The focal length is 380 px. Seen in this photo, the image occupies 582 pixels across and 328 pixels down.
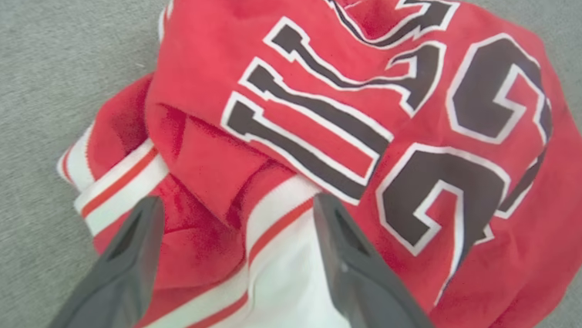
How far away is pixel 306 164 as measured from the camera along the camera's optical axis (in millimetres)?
123

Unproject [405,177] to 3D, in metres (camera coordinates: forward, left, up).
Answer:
(0.134, -0.038, -0.005)

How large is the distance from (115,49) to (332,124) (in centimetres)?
14.1

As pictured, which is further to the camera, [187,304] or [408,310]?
[187,304]

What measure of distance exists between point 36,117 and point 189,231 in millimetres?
113

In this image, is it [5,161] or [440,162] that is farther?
[5,161]

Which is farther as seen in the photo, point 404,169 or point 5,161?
point 5,161

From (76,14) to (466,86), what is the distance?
20.3 cm

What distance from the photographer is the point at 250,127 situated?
121 millimetres

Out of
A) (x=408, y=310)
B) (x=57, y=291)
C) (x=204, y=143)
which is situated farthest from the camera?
(x=57, y=291)

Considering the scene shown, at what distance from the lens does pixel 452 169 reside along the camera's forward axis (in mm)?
133

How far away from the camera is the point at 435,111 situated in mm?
133

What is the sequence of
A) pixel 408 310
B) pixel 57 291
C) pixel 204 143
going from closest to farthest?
pixel 408 310, pixel 204 143, pixel 57 291

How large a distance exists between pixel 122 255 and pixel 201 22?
8.3cm

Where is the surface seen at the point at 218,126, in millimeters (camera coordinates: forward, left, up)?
(120, 23, 12)

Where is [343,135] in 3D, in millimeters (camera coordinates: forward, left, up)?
(124, -17, 9)

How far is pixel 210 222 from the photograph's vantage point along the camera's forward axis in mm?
135

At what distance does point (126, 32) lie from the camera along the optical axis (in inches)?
7.89

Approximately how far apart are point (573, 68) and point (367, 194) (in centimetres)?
22.5

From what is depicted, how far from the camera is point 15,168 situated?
0.168 meters

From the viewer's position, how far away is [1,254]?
6.21 inches

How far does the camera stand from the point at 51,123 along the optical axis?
0.178 metres

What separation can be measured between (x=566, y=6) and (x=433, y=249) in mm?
260
